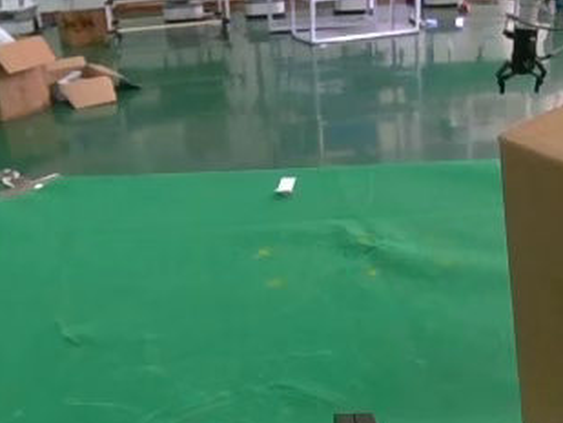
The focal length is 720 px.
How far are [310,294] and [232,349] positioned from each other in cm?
9.8

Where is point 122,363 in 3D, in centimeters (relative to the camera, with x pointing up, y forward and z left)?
(-11.8, 57.1, 12.3)

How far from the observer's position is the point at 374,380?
52.9cm

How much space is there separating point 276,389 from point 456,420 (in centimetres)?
13.0

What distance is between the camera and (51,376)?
562mm

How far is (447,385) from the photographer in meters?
0.520

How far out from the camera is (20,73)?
3.732 meters

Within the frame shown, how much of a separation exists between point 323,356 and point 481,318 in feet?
0.449

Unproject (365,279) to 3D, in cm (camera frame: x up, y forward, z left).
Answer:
(-6.2, 65.7, -7.7)

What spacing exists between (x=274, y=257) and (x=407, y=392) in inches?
9.19

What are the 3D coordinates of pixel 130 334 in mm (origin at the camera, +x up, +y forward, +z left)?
(-102, 607, 125)

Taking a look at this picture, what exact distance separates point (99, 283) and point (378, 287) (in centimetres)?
26.2

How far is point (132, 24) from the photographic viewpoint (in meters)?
5.389

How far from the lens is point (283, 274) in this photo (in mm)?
679

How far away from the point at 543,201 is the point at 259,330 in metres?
0.371

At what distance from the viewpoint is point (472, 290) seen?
2.043 feet

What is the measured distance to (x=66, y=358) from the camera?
0.581 m

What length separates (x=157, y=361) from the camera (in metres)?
0.571
